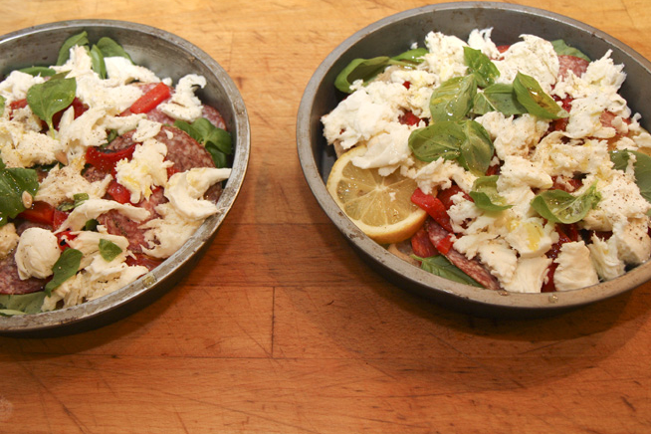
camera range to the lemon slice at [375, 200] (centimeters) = 45.1
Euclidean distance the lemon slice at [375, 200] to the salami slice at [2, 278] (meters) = 0.198
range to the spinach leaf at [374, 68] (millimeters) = 509
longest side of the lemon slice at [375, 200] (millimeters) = 55
